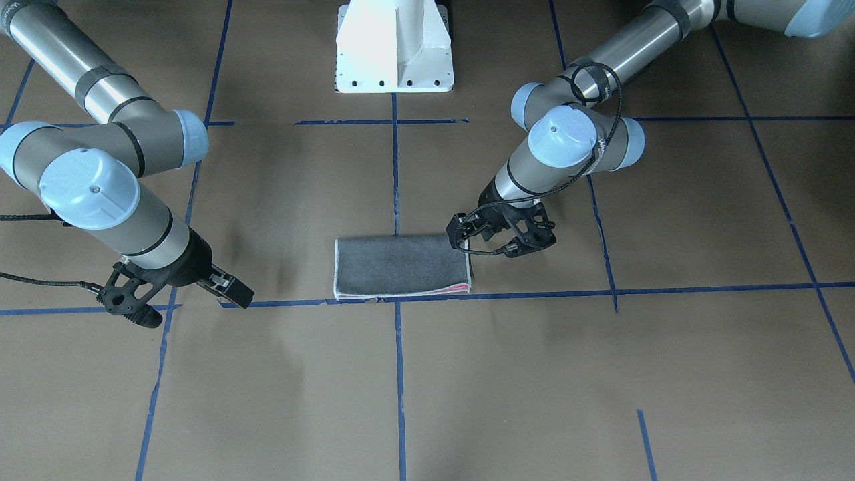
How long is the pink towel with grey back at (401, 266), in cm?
25.0
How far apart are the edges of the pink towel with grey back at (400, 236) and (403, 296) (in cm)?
11.4
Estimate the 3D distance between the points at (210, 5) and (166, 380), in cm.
88.2
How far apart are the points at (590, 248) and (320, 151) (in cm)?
57.7
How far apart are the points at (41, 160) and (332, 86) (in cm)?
62.9
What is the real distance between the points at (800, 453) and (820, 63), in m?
0.94
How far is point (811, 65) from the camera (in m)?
1.13
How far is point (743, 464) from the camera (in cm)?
74.9
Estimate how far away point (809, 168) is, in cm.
99.5
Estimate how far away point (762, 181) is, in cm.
97.2
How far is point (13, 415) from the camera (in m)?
0.73
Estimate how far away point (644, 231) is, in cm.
91.4
